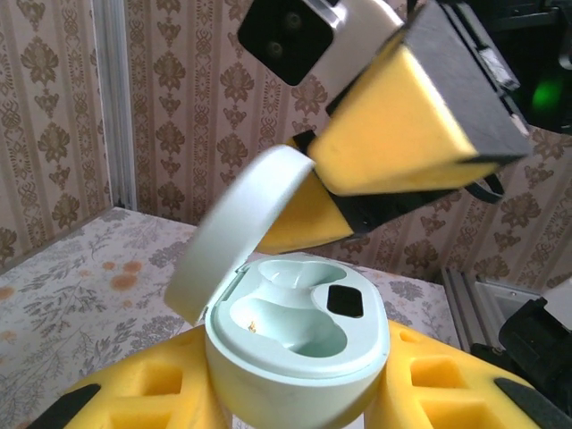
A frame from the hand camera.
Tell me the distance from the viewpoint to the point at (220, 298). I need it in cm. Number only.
7.9
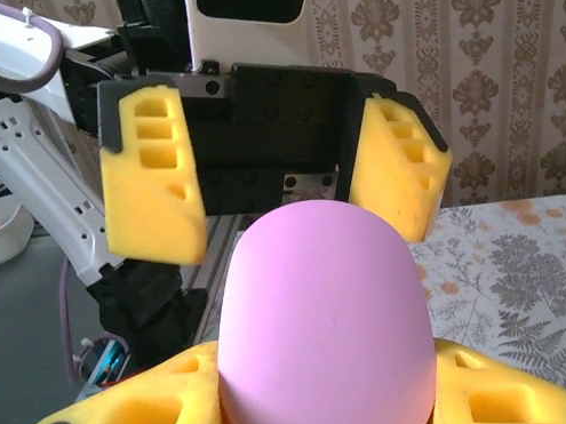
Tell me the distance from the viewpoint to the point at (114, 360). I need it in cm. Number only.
57.9
